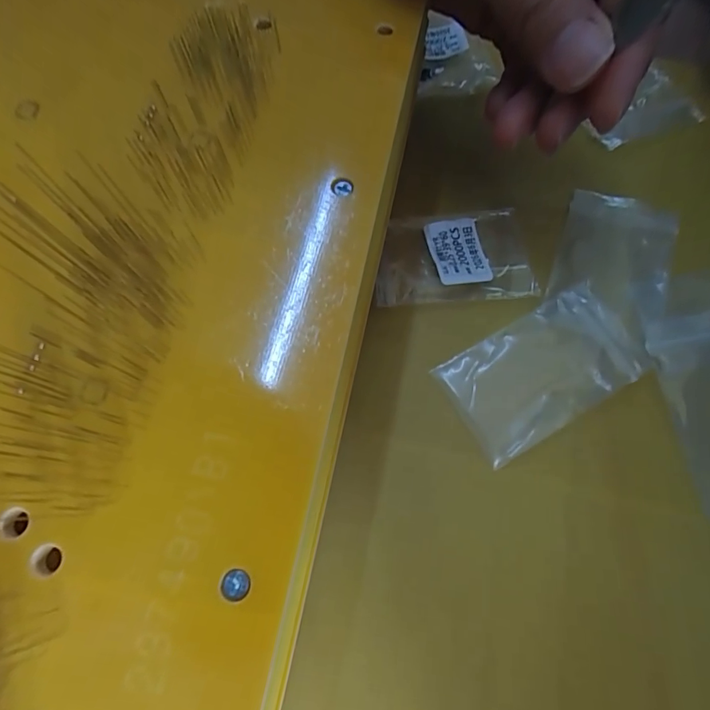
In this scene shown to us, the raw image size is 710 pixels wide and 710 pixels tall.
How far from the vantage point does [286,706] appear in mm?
115

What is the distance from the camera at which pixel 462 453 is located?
0.450 feet

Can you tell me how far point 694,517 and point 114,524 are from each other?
15.6 cm

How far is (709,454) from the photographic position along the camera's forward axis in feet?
0.433

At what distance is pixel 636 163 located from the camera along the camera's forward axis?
0.601 feet

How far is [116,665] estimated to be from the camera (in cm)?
8.0

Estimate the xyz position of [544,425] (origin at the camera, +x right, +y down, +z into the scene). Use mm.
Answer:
(62, 23, 138)

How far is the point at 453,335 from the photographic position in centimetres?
15.2

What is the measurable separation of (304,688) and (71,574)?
0.226 feet

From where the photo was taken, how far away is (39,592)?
0.085 m

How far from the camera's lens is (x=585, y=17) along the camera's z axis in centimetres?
10.7

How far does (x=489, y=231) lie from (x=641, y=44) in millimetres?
77

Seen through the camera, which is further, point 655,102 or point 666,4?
point 655,102

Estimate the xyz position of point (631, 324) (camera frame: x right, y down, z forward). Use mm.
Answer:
(97, -10, 146)

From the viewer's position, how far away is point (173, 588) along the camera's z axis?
0.085 metres

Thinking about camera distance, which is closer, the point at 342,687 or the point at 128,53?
the point at 342,687

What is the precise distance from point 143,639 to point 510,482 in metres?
0.102

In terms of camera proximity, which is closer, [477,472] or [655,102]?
[477,472]

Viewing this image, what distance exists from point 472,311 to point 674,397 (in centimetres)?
7.2

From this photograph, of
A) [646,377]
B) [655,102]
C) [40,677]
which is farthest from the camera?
[655,102]

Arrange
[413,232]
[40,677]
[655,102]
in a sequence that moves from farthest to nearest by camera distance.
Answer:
[655,102], [413,232], [40,677]

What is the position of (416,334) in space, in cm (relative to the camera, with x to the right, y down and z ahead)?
(2.3, -0.7, 15.5)

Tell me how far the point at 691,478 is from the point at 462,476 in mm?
72
